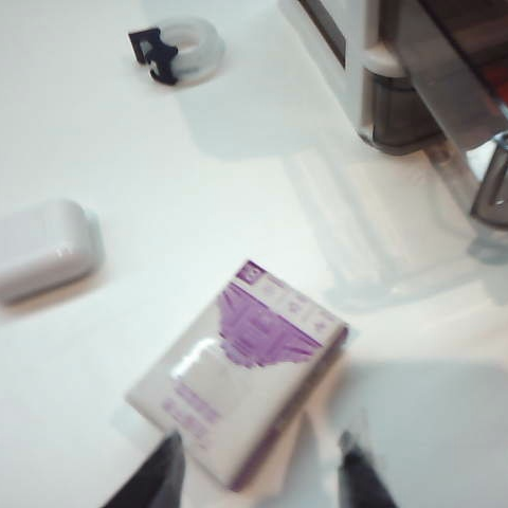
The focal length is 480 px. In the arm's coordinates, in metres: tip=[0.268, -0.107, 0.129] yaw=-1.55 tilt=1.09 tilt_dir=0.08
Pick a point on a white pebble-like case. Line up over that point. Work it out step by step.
White pebble-like case: at (35, 248)
Spot straight below the gripper: below the picture
Error right in the picture ≈ -0.130 m
Error up in the picture ≈ 0.106 m
Picture right, in the arm's axes = (cos(yaw), sin(yaw)) = (cos(-1.55), sin(-1.55)) = (0.021, -1.000)
Picture up, in the arm's axes = (-sin(yaw), cos(yaw)) = (1.000, 0.021)
Move = error right × picture right + error up × picture up = -0.130 × (0.021, -1.000) + 0.106 × (1.000, 0.021) = (0.103, 0.132) m
Goal = tip + move = (0.268, -0.107) + (0.103, 0.132) = (0.371, 0.025) m
Distance to move = √(0.103² + 0.132²) = 0.167 m
Lined up before moving (within 0.02 m)? 0.167 ≥ 0.02, so no
